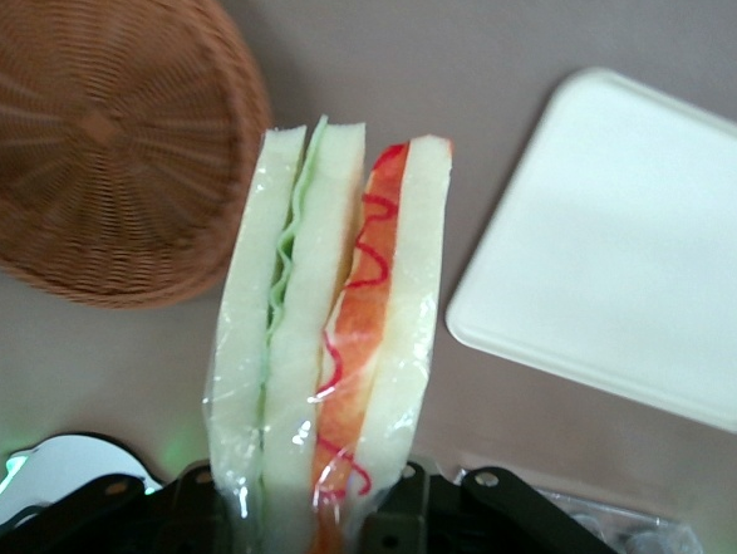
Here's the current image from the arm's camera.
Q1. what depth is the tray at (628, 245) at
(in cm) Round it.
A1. Approximately 43 centimeters

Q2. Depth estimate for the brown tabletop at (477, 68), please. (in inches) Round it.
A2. Approximately 15 inches

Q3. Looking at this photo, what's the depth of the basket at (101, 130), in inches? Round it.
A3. Approximately 15 inches

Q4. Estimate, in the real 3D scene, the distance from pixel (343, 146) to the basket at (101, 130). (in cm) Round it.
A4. Approximately 35 centimeters

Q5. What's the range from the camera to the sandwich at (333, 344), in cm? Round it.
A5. Approximately 11 centimeters

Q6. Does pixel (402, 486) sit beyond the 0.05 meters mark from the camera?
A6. Yep

